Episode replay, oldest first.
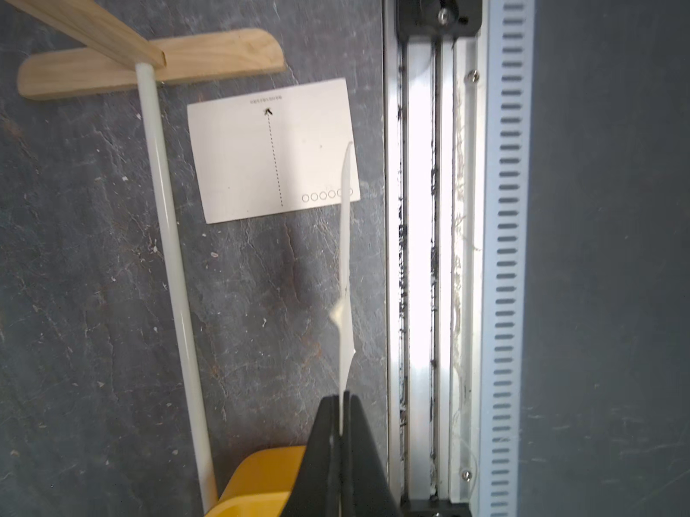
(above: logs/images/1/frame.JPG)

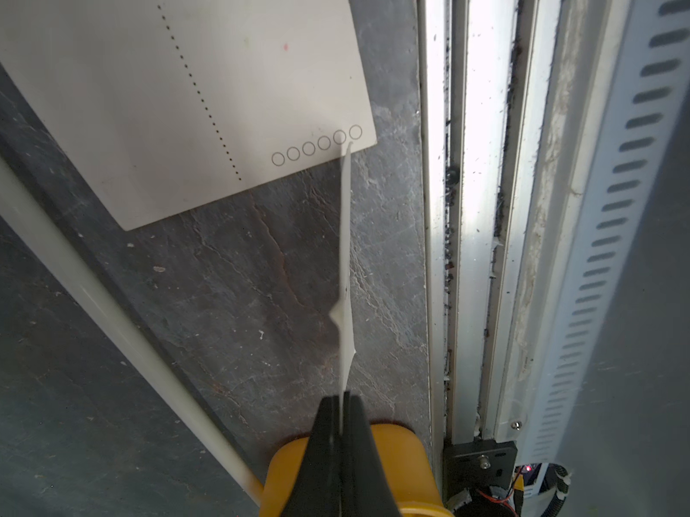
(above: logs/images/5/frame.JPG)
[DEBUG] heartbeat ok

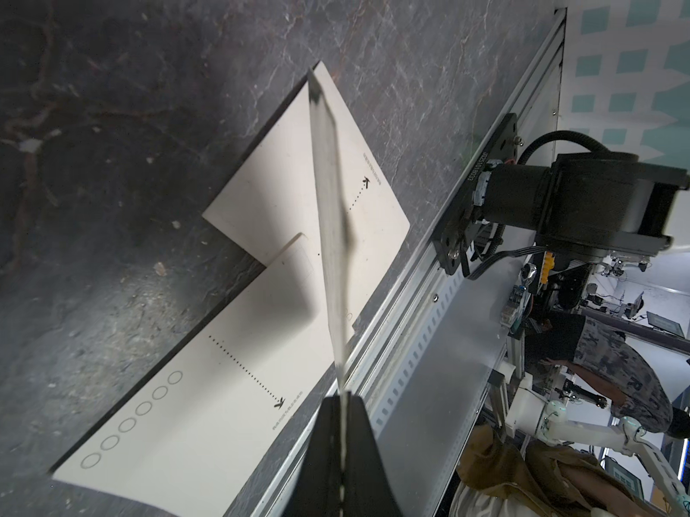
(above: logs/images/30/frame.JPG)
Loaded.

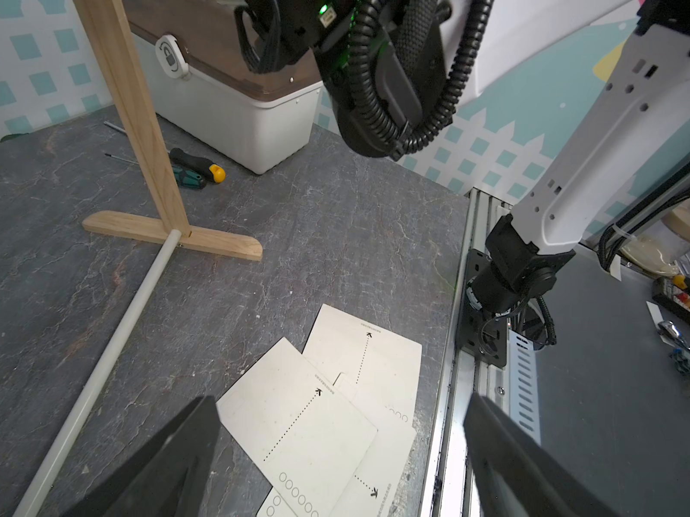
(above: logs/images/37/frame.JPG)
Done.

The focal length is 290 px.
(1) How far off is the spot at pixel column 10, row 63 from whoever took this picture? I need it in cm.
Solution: 41.9
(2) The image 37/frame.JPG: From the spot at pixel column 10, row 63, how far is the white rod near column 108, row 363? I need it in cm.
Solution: 49.0
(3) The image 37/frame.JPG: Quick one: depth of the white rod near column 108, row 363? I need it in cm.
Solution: 26.7
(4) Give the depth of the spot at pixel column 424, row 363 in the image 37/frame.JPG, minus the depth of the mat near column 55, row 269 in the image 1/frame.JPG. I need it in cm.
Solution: 11.4
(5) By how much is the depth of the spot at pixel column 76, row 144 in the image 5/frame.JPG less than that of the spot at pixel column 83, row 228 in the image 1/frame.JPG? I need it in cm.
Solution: 12.7
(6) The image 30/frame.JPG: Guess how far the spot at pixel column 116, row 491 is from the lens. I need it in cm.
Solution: 13.1
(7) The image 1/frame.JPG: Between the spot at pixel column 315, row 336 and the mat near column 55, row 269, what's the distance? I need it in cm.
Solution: 24.7
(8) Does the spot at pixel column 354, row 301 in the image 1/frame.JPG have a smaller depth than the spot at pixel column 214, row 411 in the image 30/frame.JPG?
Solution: Nope
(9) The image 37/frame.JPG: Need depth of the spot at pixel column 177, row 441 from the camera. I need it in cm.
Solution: 7.4
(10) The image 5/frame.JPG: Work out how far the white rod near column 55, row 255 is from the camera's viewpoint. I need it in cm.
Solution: 15.8
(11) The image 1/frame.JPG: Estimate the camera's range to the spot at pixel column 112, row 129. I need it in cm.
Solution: 24.8
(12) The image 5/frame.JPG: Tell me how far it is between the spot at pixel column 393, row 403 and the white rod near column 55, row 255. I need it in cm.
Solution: 25.0
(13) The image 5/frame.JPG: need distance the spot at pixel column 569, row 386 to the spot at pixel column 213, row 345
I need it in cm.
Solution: 28.8
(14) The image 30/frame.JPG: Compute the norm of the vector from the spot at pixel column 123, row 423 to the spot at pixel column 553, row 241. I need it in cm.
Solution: 33.8
